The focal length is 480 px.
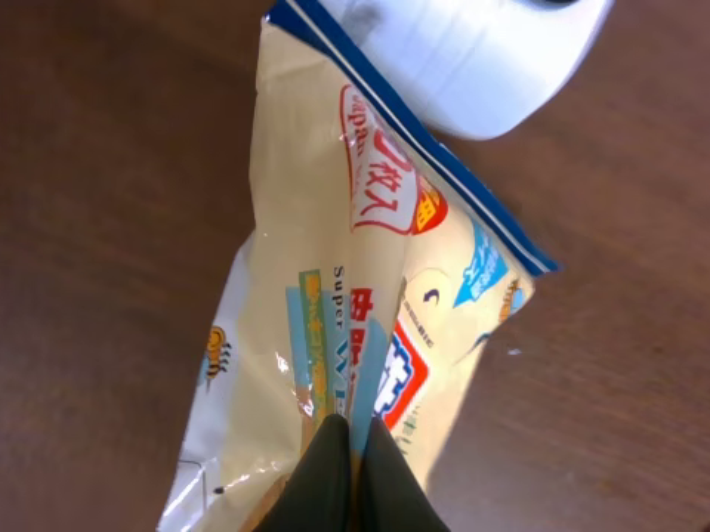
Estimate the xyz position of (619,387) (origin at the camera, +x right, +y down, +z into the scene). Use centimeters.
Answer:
(12.2, 5.6, 22.1)

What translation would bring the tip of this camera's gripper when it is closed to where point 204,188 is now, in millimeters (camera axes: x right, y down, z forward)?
(-58, -65, 92)

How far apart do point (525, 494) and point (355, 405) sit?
0.159 metres

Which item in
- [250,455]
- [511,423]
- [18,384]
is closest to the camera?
[250,455]

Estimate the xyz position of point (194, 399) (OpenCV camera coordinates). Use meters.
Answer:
(-0.061, 0.051, 0.183)

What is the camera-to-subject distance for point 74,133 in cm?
17.8

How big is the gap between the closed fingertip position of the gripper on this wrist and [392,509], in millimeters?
36

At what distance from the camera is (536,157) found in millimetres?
213

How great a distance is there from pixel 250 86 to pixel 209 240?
63 mm

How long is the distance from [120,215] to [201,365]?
2.57 inches

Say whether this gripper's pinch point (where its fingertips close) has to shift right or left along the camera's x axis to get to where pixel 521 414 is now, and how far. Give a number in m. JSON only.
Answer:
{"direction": "right", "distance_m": 0.074}

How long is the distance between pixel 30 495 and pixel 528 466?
0.200 meters

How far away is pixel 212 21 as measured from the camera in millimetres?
187

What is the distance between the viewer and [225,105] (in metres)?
0.188

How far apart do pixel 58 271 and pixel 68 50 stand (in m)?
0.083

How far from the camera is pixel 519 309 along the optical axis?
0.211m

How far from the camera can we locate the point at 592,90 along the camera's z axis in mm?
219

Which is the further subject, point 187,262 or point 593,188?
point 593,188

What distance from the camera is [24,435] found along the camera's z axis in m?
0.174

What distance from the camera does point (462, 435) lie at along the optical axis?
20.6 centimetres

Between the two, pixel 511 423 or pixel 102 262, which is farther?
pixel 511 423

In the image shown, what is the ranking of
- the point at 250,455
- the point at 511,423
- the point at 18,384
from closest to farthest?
the point at 250,455, the point at 18,384, the point at 511,423

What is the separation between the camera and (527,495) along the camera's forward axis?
0.694 ft

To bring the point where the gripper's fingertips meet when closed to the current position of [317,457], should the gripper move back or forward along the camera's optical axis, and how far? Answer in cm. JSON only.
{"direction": "back", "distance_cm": 2.1}

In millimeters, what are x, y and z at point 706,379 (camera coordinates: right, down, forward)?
(169, 54, 230)

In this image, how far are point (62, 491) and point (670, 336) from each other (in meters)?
0.267
